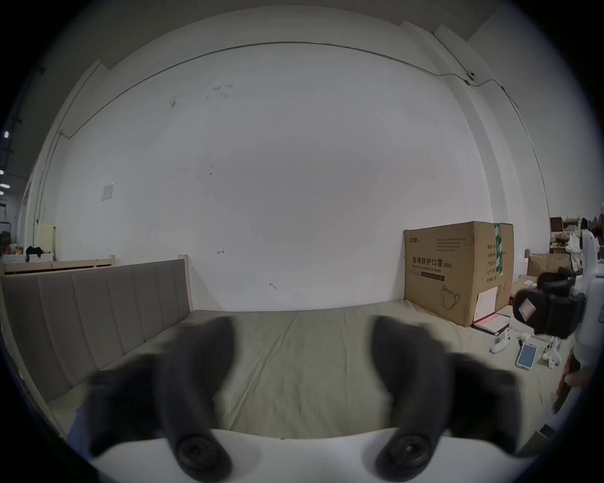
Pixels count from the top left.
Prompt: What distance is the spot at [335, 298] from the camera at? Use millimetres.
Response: 1116 millimetres

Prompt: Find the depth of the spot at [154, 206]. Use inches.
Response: 41.4 inches

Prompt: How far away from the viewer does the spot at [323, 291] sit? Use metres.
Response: 1.113 metres

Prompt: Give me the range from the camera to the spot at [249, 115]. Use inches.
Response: 43.8 inches

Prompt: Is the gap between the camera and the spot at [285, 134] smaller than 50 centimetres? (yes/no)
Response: no

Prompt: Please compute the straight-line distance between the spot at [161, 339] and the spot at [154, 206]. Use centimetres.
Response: 99.2 centimetres

